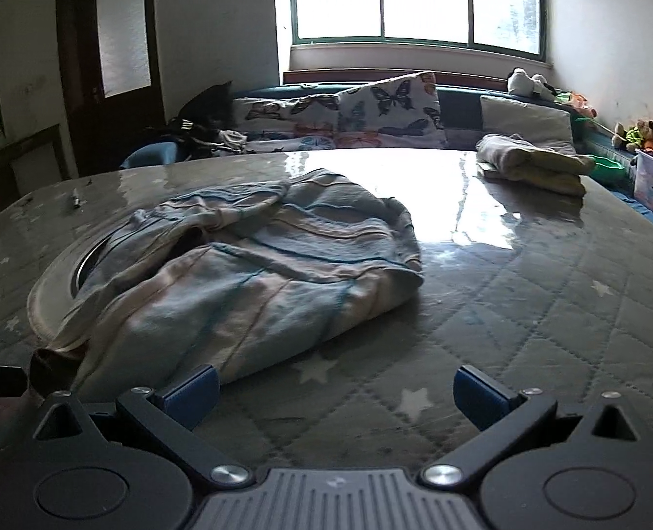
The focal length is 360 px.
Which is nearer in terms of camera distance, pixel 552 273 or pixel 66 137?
pixel 552 273

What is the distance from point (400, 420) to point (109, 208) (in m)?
0.479

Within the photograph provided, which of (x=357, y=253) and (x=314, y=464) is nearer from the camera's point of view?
(x=314, y=464)

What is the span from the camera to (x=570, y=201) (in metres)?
0.407

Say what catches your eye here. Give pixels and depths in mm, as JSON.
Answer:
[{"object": "dark door", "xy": [108, 69], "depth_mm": 2180}]

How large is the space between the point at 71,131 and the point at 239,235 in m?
2.789

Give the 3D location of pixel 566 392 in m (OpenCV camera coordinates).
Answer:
(0.133, 0.069, 0.160)

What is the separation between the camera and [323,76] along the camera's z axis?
214.7 centimetres

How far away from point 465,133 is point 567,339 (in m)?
1.951

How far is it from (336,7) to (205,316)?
2.905 meters

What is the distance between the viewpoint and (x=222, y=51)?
1.848 metres

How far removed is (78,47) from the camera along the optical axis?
1905 millimetres

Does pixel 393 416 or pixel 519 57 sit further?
pixel 519 57

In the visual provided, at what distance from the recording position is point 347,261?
26.0cm

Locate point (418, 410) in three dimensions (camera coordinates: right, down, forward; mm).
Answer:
(45, 72, 165)

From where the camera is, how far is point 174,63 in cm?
187.5

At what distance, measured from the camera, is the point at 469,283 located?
0.836 ft

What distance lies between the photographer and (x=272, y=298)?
0.214 metres
